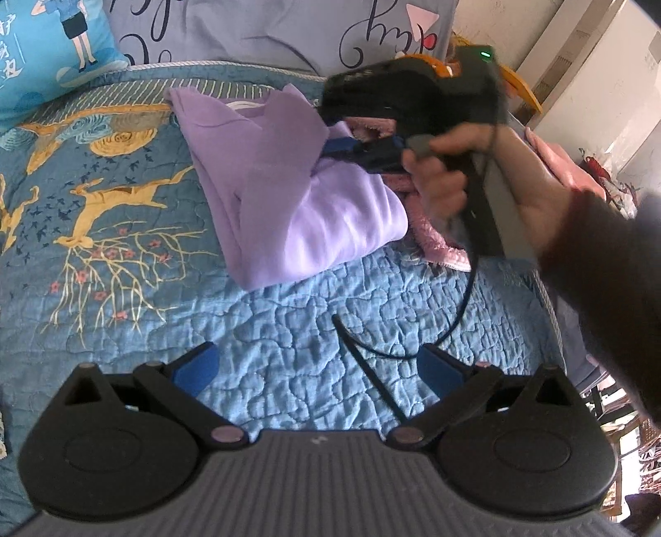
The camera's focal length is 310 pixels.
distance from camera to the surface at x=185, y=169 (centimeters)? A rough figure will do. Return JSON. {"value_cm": 32}
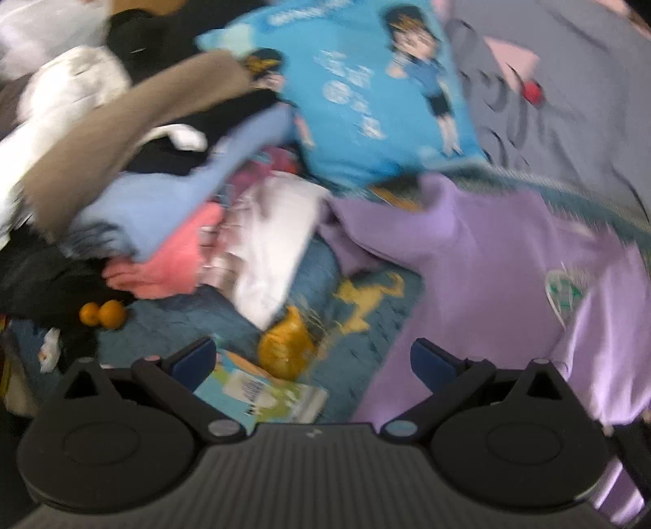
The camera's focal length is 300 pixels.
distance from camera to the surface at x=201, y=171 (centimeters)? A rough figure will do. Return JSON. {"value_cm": 28}
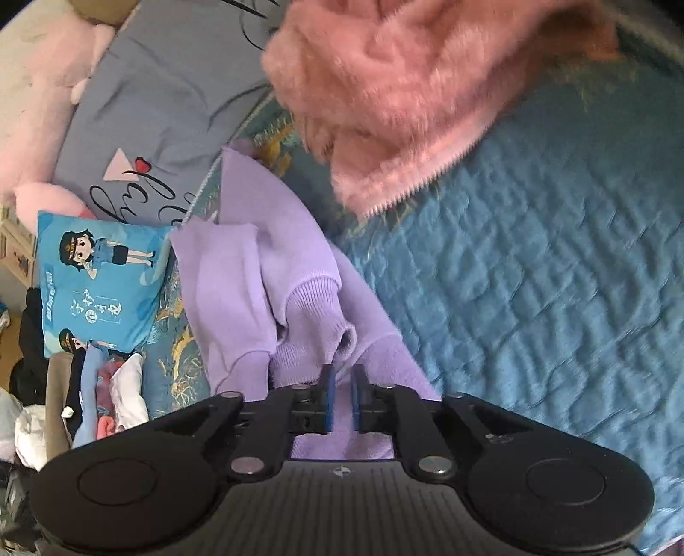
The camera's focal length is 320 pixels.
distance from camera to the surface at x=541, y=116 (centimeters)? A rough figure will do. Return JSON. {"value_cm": 16}
